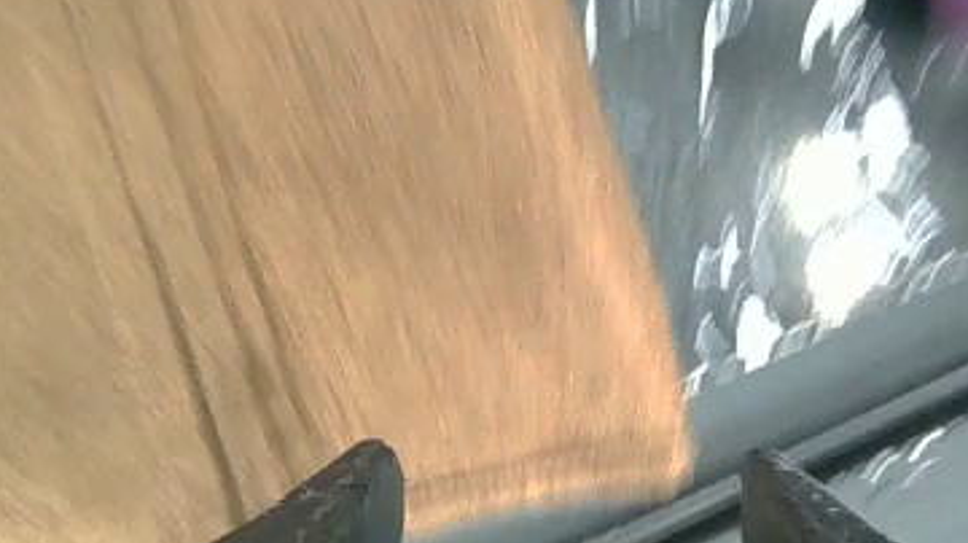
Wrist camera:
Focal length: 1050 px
Q: Fingertips to the fabric near (x=170, y=154), what's the distance? Use cm. Return JSON.
A: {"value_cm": 10.3}
